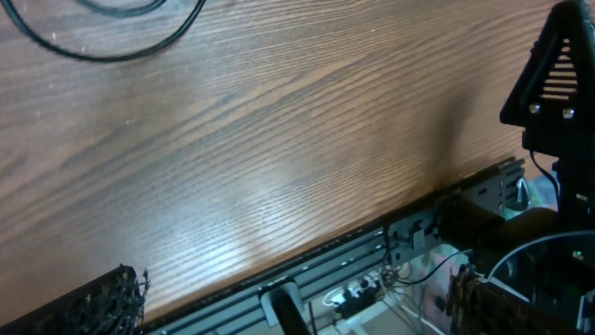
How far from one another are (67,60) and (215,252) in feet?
0.732

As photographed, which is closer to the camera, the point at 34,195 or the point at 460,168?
the point at 34,195

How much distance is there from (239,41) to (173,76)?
0.221 feet

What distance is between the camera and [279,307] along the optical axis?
14.31 inches

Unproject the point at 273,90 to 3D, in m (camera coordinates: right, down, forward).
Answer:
(-0.024, -0.077, 0.325)

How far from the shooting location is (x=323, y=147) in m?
0.365

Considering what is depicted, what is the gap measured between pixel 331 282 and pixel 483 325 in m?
0.339

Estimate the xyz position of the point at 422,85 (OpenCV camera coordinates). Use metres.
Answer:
(0.151, -0.098, 0.389)

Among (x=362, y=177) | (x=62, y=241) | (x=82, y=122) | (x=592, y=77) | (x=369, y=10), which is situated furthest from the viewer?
(x=362, y=177)

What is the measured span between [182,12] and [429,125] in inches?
12.18

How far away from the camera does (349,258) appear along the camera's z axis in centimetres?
40.5

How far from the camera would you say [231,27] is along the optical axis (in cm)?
29.3

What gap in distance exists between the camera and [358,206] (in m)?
0.410

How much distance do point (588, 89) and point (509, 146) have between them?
33.0cm

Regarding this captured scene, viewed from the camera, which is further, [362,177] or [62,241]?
[362,177]

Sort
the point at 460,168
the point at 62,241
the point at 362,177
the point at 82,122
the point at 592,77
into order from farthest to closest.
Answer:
the point at 460,168
the point at 362,177
the point at 62,241
the point at 82,122
the point at 592,77

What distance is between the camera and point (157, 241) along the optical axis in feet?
1.075

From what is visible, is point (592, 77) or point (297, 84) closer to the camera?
point (592, 77)

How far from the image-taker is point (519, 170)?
477 mm

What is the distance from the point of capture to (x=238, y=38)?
0.298 m

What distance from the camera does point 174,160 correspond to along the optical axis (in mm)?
310

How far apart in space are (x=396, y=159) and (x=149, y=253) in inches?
11.94

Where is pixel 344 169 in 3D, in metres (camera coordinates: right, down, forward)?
(0.056, 0.002, 0.385)
